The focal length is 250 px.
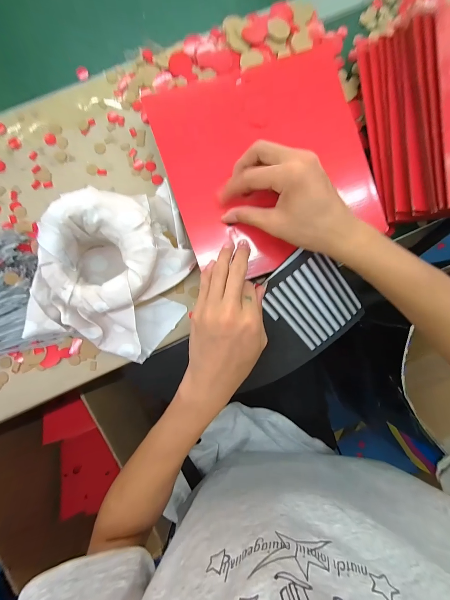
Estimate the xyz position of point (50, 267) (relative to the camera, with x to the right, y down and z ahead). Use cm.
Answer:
(-17.1, -3.1, 24.8)

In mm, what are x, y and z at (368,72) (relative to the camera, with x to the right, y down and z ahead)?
(174, -276, 306)

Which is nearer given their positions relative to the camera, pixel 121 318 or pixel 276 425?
pixel 121 318

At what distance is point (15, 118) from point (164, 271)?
265mm

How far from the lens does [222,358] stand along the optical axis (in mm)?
237

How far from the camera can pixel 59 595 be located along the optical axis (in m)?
0.213

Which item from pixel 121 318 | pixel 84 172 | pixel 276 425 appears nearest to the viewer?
pixel 121 318

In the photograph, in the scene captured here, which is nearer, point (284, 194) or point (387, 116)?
point (284, 194)

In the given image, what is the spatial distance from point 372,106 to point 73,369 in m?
0.483

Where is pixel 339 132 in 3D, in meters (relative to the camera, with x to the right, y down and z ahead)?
(0.130, -0.191, 0.288)

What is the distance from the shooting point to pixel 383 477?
11.88 inches

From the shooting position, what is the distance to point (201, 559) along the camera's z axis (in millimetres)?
196

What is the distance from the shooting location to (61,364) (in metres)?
0.304

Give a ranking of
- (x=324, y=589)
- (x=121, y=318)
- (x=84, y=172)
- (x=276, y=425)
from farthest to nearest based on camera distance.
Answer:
(x=276, y=425), (x=84, y=172), (x=121, y=318), (x=324, y=589)

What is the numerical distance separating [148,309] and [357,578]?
293 millimetres

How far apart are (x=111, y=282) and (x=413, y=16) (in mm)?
425

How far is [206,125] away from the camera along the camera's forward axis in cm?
27.8

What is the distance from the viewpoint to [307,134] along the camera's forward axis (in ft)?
0.943

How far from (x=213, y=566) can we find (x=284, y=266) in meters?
0.257

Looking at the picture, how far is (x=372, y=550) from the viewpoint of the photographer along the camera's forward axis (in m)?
0.198

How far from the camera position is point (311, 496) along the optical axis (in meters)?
0.246

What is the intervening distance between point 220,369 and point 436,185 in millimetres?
294

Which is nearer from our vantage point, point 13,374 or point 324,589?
point 324,589
